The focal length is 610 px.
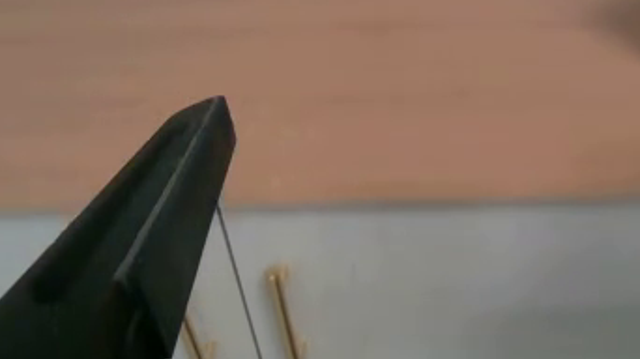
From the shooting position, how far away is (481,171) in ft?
1.275

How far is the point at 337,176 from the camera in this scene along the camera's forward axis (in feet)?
1.324

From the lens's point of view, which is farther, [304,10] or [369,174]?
[304,10]

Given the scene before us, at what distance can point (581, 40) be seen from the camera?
526mm

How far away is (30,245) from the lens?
18.62 inches

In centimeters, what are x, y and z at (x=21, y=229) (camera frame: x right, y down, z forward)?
(-20.6, 3.4, 46.4)

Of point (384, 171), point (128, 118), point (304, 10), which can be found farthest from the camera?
point (304, 10)

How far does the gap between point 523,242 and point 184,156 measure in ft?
1.184

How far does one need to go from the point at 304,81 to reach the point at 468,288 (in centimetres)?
21.7

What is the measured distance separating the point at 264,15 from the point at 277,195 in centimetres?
30.2

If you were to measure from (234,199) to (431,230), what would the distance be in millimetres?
137

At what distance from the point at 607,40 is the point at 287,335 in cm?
38.5

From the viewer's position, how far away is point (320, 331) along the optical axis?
0.521m

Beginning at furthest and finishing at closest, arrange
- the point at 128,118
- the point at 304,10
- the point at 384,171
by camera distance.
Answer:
the point at 304,10 > the point at 128,118 > the point at 384,171

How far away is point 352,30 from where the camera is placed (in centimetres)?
59.2

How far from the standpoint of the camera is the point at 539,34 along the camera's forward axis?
54.5 cm

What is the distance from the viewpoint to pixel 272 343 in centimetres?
54.1

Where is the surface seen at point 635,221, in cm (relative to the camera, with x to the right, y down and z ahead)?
(22.3, 3.1, 40.3)

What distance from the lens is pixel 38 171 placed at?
0.454m

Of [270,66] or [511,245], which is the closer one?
[511,245]

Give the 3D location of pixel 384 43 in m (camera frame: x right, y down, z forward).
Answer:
(0.061, -0.128, 0.561)

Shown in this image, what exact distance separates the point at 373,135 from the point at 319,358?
0.728 ft

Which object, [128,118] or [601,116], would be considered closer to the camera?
[601,116]
